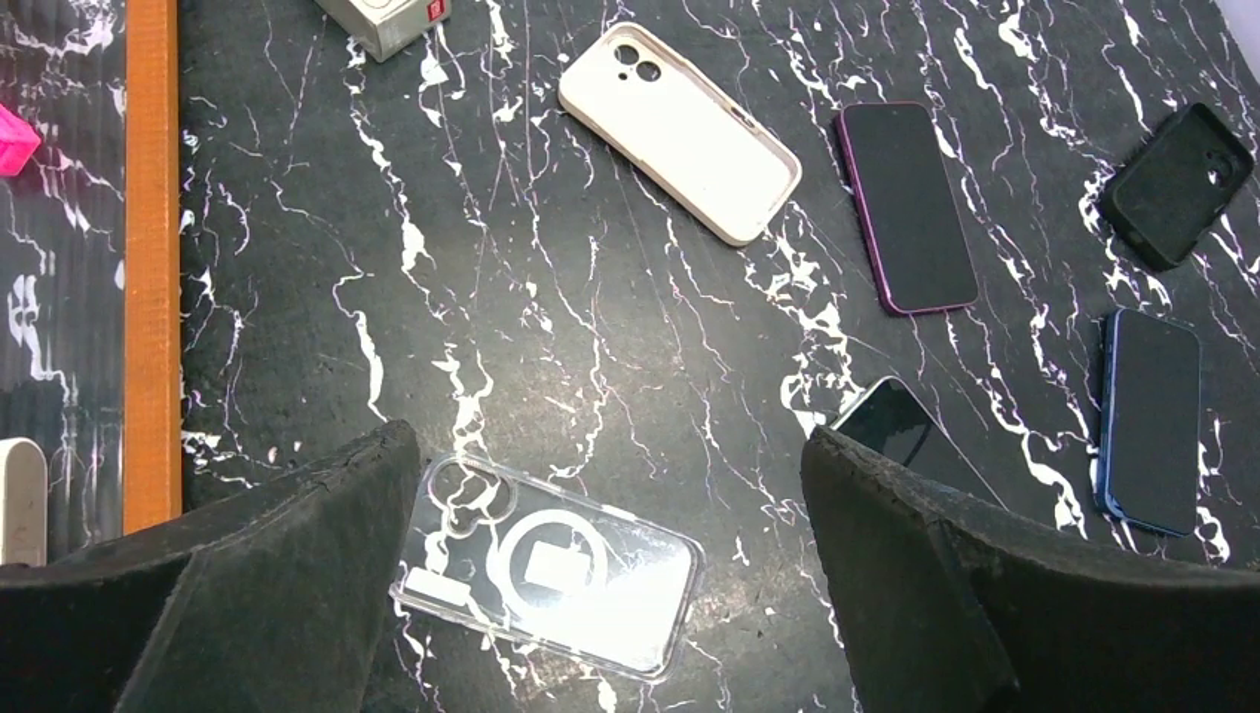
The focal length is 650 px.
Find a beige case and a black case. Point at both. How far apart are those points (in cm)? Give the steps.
Beige case: pixel (667, 119), depth ≈ 39.7 cm
Black case: pixel (1170, 192), depth ≈ 48.3 cm
Difference across the image ≈ 39.0 cm
Depth difference = 48.3 - 39.7 = 8.6 cm
Total distance = √(difference across the image² + depth difference²) = √(39.0² + 8.6²) = 39.9 cm
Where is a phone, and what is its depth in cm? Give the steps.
Pixel: (911, 229)
Edge pixels: (880, 104), (933, 311)
Apparent size = √((933 - 880)² + (311 - 104)²) = 214 px
Physical size ≈ 14.7 cm
Depth = focal length × physical size / apparent size = 650 × 14.7 / 214 = 44.6 cm
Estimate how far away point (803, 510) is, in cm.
36.3
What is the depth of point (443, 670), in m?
0.304
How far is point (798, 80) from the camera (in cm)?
43.4
